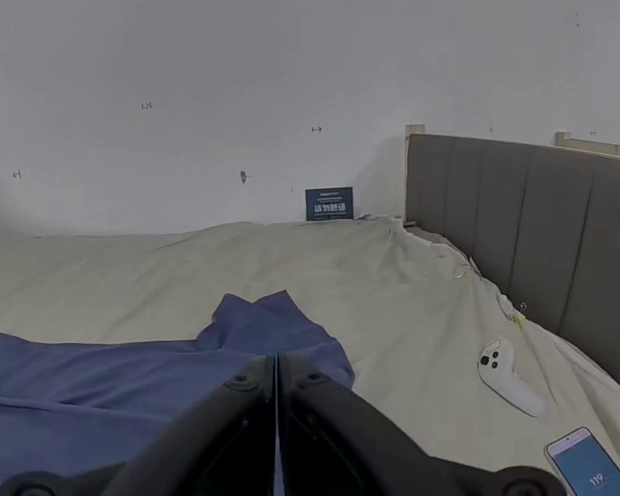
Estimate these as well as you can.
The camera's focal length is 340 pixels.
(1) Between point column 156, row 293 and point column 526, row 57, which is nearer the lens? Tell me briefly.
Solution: Point column 156, row 293, it seems.
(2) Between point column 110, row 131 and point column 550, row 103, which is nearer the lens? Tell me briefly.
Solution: Point column 110, row 131, it seems.
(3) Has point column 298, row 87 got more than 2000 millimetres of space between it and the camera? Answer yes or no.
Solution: no
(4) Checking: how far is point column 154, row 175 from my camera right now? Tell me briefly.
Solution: About 1146 millimetres from the camera.
